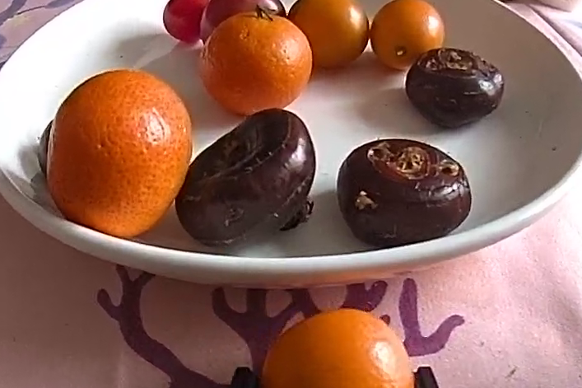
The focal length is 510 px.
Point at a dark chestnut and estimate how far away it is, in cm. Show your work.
Location: (400, 190)
Endpoints: (338, 202), (467, 178)
Apparent size = √((467 − 338)² + (202 − 178)²) = 131 px
Real size ≈ 3.9 cm
Depth = focal length × real size / apparent size = 510 × 3.9 / 131 = 15.2 cm
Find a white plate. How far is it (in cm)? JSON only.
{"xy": [519, 156], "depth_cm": 18.8}
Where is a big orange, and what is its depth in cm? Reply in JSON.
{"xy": [121, 134], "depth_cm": 11.4}
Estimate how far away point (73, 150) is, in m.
0.112
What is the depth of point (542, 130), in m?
0.192
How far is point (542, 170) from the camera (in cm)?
17.1
